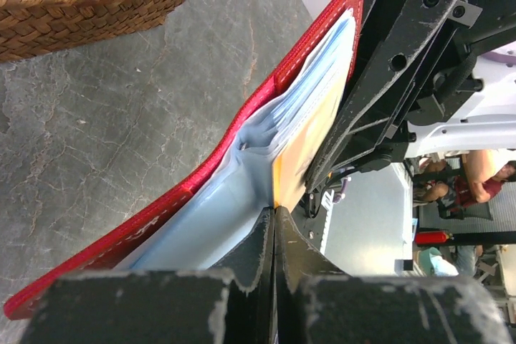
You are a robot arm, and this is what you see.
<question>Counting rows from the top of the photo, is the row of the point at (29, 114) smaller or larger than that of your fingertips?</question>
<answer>Smaller.</answer>
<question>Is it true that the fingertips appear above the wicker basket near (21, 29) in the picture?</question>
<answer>No.</answer>
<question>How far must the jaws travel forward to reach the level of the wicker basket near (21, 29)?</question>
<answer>3.3 in.</answer>
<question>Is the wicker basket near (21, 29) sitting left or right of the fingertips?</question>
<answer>Left.</answer>
